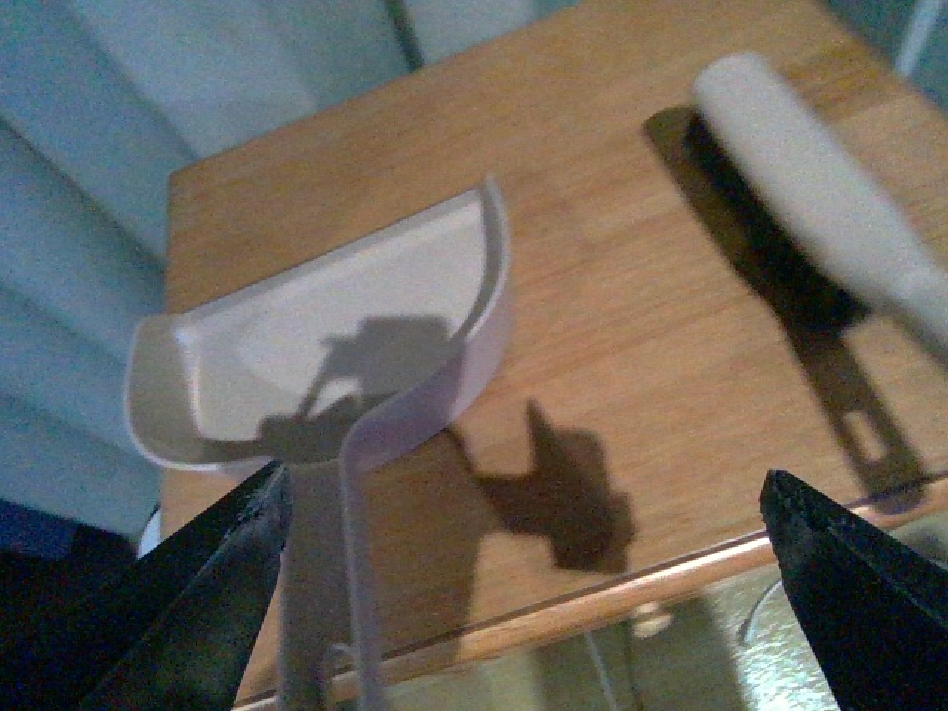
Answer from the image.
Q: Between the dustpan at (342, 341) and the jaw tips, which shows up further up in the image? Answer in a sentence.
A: In the image, the dustpan at (342, 341) appears further up.
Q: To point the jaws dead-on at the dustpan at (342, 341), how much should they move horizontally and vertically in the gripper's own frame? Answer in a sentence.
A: To center the dustpan at (342, 341) on the tool axis, the gripper moves 3.3 inches to the left and 3.5 inches down.
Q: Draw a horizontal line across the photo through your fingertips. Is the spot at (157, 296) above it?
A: Yes.
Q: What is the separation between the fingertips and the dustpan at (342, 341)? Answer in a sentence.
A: The straight-line distance between the gripper tips and the dustpan at (342, 341) is 9.9 inches.
